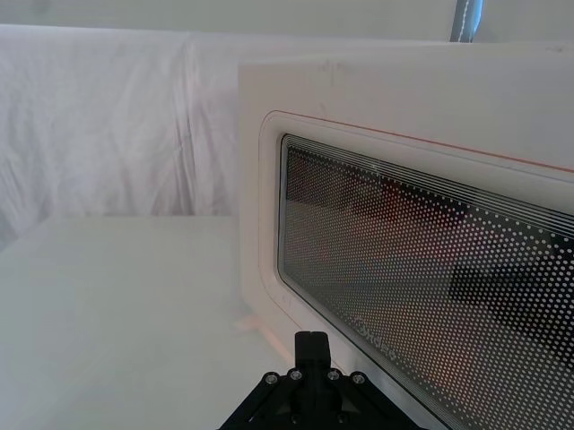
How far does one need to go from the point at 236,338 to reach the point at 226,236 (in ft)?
0.758

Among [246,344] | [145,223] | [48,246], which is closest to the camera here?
[246,344]

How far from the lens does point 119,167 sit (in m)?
0.649

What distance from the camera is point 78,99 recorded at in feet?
1.973

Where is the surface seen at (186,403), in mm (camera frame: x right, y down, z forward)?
(-81, 148, 278)

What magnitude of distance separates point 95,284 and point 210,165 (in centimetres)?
31.3

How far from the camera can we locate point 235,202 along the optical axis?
2.302ft

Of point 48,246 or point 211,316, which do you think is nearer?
point 211,316

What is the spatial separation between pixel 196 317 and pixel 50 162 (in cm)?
46.6

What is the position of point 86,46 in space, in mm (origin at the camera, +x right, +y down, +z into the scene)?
(-333, -279, 577)

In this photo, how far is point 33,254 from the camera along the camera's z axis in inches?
19.05

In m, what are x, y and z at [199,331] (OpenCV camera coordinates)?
(-0.091, 0.116, 0.357)

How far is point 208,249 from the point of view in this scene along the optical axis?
51.4cm

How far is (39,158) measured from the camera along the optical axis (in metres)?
0.627

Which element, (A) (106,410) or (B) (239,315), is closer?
(A) (106,410)

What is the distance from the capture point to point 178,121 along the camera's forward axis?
632mm

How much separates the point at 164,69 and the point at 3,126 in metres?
0.295

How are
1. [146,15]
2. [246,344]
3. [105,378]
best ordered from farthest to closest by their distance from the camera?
[146,15]
[246,344]
[105,378]

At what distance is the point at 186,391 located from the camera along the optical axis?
28.8cm

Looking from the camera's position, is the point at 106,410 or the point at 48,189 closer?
the point at 106,410

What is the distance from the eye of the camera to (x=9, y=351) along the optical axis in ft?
1.061

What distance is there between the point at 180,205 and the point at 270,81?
0.490 metres

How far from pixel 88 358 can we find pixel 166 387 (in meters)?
0.085
